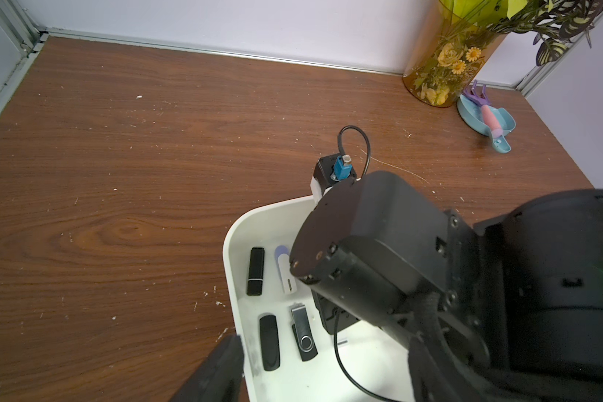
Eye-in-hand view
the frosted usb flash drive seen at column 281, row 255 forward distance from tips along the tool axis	19.0 centimeters.
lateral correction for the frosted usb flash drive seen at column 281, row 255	Left 5.9 centimeters.
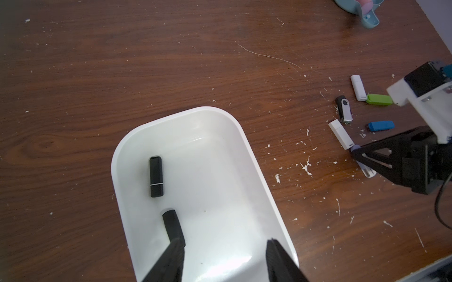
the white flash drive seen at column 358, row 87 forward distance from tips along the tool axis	29.9 centimeters.
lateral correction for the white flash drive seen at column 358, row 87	Right 28.7 centimeters.
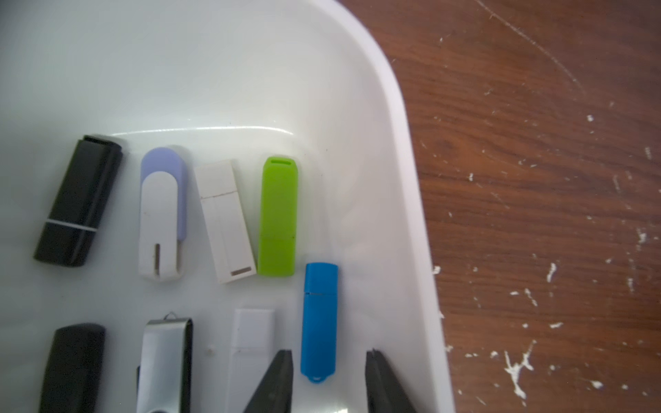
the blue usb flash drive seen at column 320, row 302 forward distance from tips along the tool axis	2.3 centimeters.
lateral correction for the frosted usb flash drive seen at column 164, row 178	Left 8.1 centimeters.
